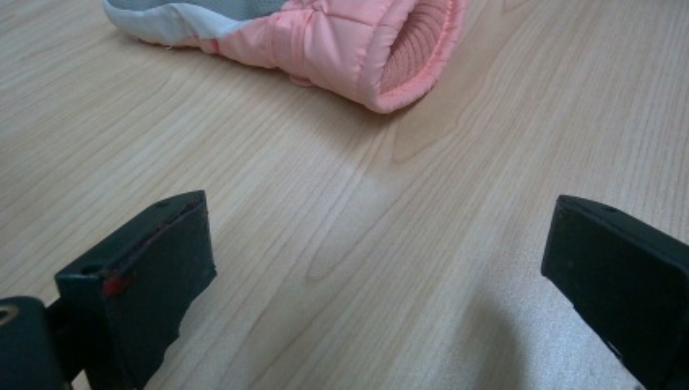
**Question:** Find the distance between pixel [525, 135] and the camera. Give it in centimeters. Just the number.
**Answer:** 14.8

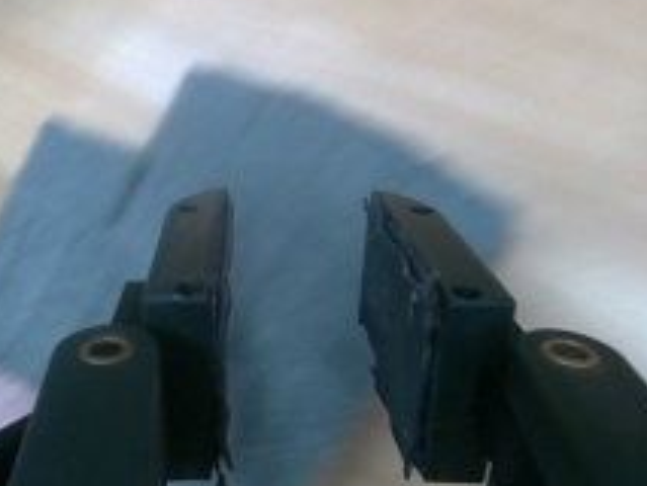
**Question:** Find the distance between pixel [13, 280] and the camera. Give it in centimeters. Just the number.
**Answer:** 16.3

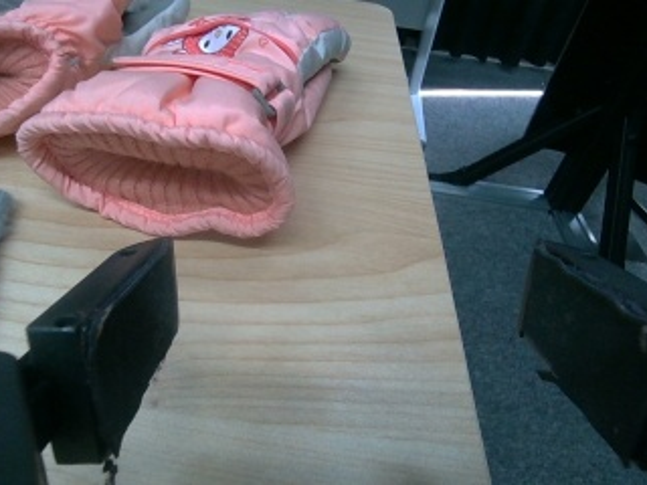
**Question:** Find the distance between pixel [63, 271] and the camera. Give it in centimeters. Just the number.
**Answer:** 15.0

